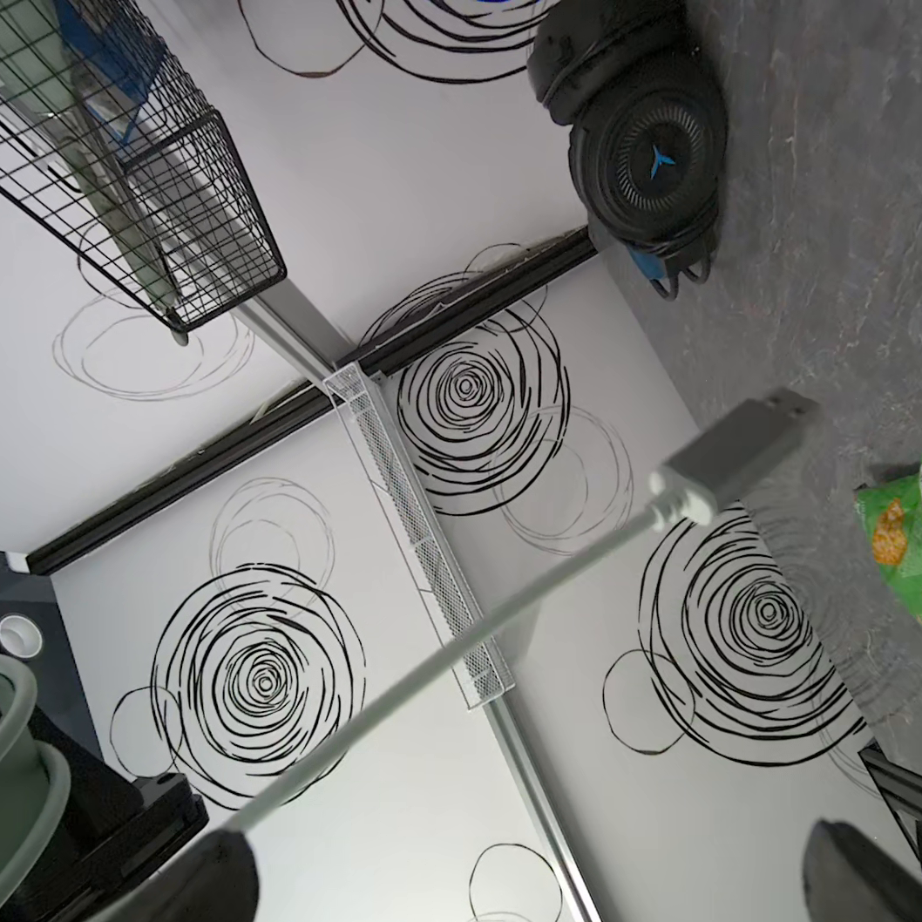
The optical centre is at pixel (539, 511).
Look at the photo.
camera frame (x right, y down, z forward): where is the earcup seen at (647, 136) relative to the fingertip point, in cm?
(7.6, -27.4, 26.9)
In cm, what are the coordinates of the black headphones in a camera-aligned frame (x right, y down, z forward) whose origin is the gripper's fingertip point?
(5.7, -30.5, 26.1)
